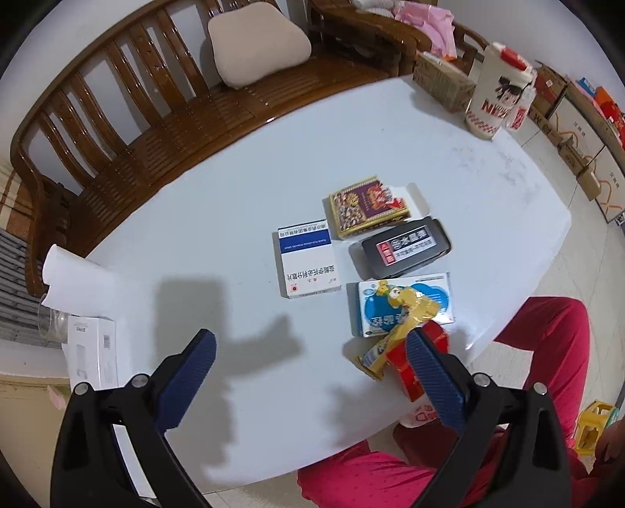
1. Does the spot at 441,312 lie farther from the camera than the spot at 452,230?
no
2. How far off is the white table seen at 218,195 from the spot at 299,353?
25.3 centimeters
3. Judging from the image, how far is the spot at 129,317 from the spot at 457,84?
68.8 centimeters
